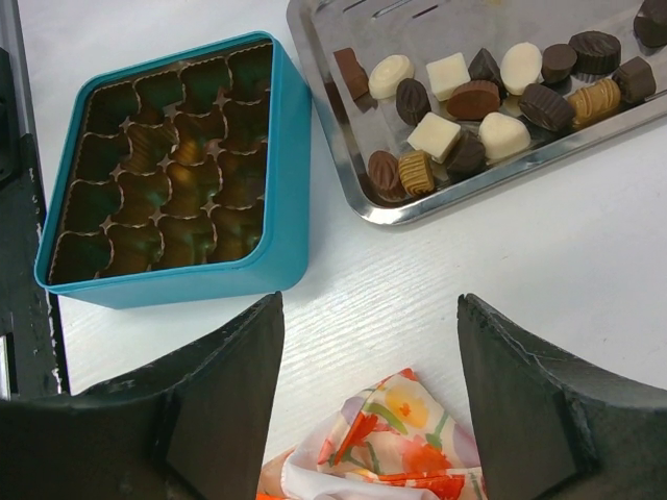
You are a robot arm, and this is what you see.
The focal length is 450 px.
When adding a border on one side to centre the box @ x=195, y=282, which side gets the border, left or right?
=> left
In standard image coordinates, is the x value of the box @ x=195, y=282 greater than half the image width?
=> no
